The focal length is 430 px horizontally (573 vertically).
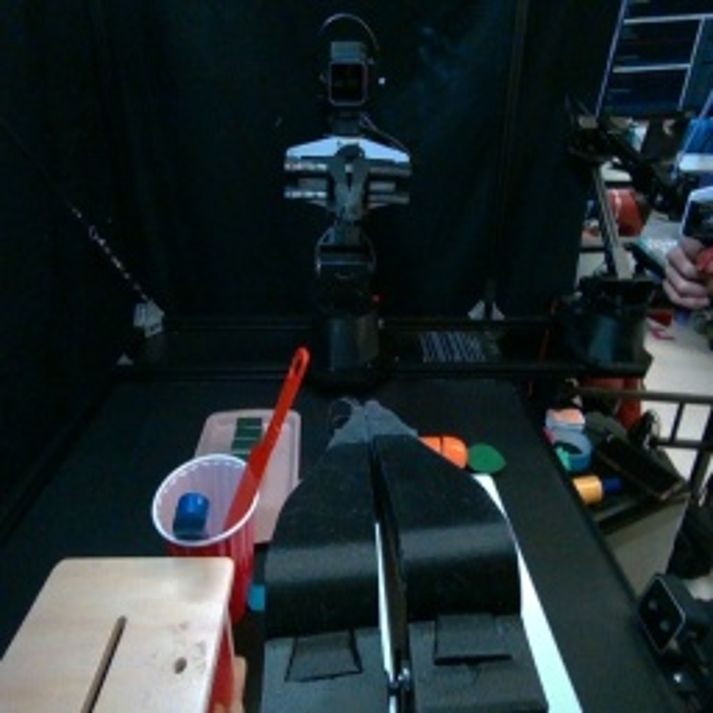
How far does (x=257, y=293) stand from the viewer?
0.923m

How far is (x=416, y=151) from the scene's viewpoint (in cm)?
84.0

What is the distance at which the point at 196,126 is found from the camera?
81.9cm

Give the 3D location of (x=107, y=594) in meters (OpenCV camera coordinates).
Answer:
(-0.190, 0.134, 0.321)

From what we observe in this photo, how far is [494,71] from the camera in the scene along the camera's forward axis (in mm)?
797

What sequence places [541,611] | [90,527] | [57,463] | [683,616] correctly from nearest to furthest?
1. [683,616]
2. [541,611]
3. [90,527]
4. [57,463]

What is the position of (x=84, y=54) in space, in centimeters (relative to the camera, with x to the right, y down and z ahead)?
(-45.2, -37.6, 70.2)

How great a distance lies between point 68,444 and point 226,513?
0.334m

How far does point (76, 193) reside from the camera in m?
0.681

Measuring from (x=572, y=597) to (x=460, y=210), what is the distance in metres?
0.598

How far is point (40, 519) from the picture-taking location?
0.520 metres

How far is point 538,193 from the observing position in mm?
863

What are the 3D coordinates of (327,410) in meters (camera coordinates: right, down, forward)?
(-0.050, 0.063, 0.686)

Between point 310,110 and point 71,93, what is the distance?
15.38 inches

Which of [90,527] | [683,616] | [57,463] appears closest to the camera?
[683,616]

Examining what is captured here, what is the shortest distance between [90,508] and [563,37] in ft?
3.138

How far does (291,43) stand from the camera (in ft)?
2.549

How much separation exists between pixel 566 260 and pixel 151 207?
2.773 ft

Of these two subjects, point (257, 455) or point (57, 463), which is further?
point (57, 463)

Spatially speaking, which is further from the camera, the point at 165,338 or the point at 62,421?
the point at 165,338

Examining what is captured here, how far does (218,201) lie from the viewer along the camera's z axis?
0.863 meters

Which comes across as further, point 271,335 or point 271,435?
point 271,335
